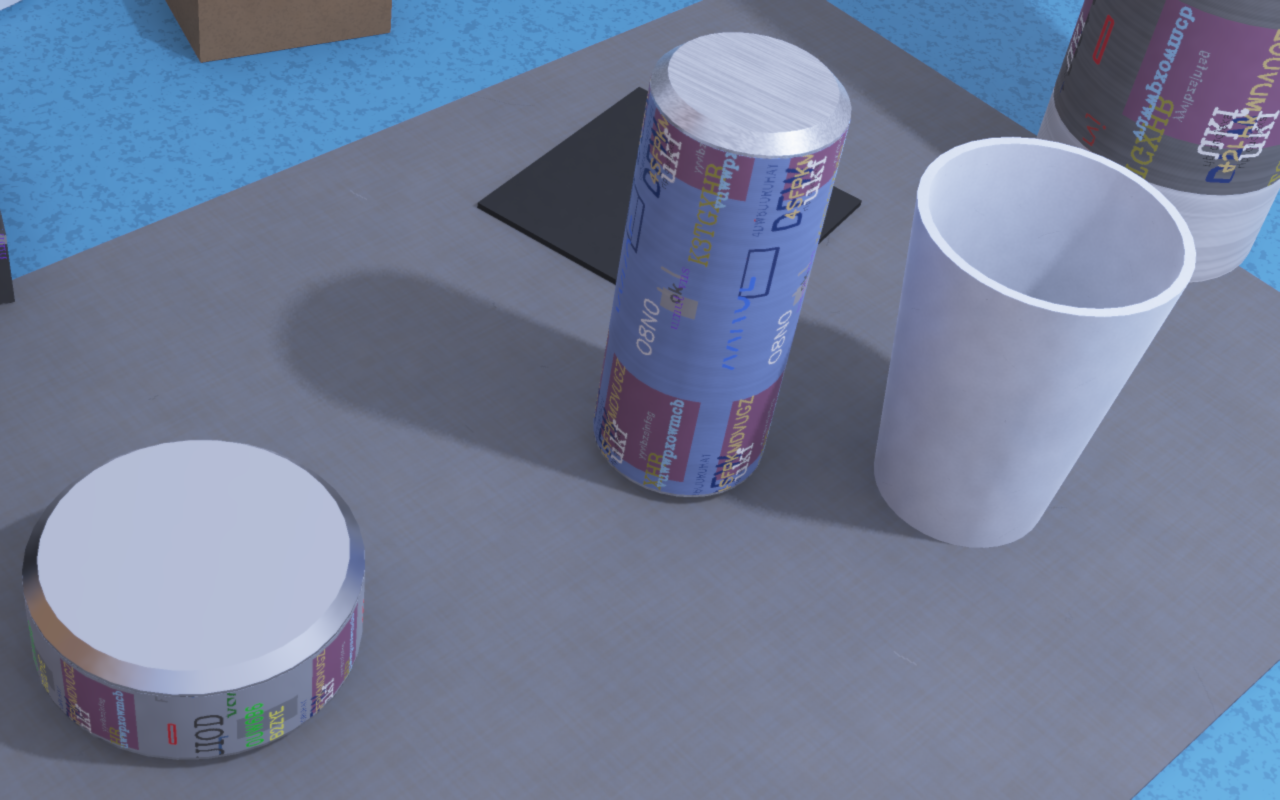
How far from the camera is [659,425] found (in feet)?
1.711

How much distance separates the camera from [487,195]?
633 millimetres

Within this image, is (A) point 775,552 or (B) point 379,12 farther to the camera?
(B) point 379,12

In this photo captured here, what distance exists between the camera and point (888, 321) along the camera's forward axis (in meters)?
0.617

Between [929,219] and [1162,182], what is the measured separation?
0.174m

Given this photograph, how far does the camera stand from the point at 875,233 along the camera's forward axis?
0.652 meters

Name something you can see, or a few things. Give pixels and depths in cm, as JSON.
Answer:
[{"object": "cup", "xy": [1005, 353], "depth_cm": 48.3}]

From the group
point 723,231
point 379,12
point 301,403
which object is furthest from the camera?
point 379,12

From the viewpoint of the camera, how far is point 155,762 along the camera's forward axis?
455 millimetres

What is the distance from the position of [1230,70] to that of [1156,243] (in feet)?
0.374

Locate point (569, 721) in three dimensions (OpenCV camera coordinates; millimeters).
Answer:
(-19, 85, 481)

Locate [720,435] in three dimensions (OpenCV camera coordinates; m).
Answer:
(0.023, 0.010, 0.523)

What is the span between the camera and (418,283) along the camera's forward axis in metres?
0.599

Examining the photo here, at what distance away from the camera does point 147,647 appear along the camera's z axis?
43.7cm

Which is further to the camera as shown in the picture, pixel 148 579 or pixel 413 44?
pixel 413 44

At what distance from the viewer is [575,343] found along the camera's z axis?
58.8cm

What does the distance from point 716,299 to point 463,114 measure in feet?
0.712

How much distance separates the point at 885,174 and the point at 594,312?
5.65 inches
